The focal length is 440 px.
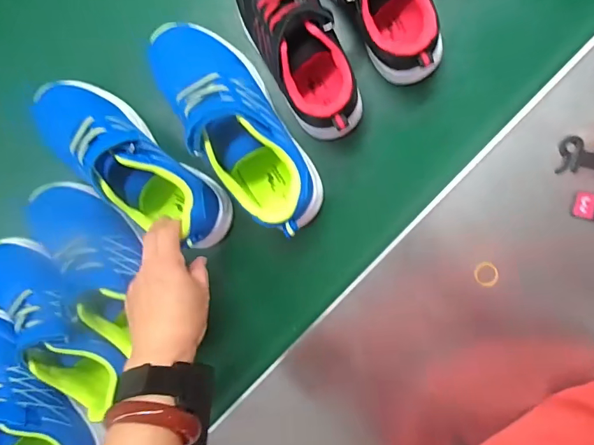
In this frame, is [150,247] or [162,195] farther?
[162,195]

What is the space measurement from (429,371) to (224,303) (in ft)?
0.781

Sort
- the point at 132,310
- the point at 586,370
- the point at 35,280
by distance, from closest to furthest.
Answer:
the point at 132,310 → the point at 586,370 → the point at 35,280

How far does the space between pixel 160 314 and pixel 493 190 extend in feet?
1.087

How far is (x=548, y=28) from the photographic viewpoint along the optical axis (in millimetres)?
423

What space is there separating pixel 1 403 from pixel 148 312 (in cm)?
25.1

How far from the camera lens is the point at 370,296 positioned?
1.540 ft

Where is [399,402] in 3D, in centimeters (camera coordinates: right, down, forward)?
(11.6, 20.5, 50.4)

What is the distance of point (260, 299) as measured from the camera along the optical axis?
503mm

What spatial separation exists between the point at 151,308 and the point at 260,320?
158 millimetres

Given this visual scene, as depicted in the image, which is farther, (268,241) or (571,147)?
(268,241)

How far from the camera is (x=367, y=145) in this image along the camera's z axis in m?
0.474

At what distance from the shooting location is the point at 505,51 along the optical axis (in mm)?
437

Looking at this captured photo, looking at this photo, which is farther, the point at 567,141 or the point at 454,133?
the point at 454,133

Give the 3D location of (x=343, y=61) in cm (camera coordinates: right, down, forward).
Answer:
(4.4, -15.1, 41.3)

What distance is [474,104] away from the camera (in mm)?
449

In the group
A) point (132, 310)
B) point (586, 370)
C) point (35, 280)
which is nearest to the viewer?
point (132, 310)

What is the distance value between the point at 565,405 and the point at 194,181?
0.411 metres

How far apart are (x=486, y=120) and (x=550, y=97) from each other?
6.0 cm

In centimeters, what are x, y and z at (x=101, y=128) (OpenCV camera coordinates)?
(-19.7, -9.5, 45.1)

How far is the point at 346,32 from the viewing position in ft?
1.529

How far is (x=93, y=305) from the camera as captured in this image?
1.510 ft

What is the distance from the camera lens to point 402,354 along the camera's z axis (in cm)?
48.1
